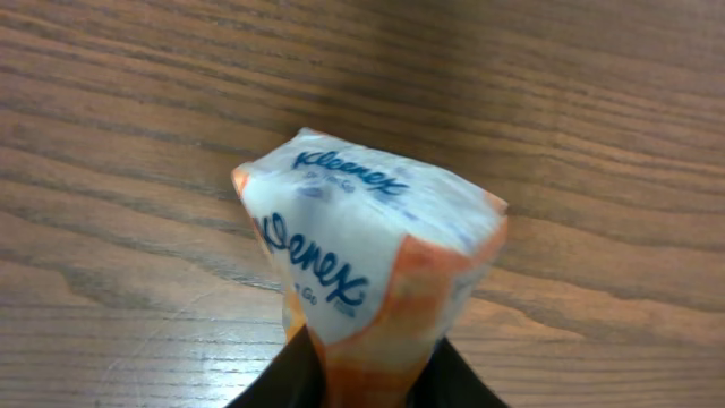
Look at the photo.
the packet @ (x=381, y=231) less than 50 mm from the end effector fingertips yes
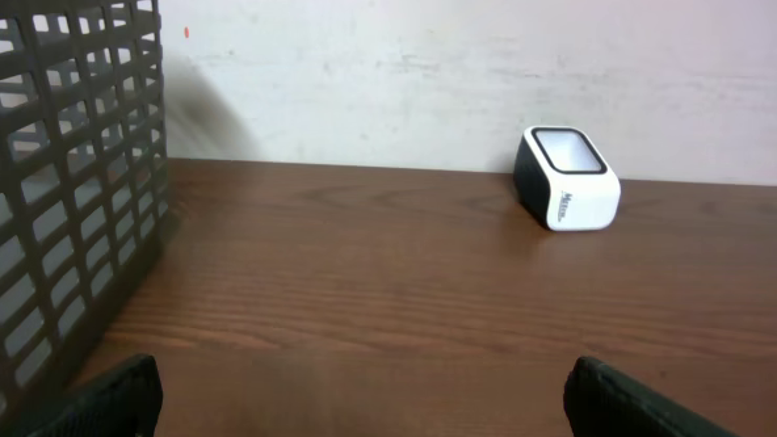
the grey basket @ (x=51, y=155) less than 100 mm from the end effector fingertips no
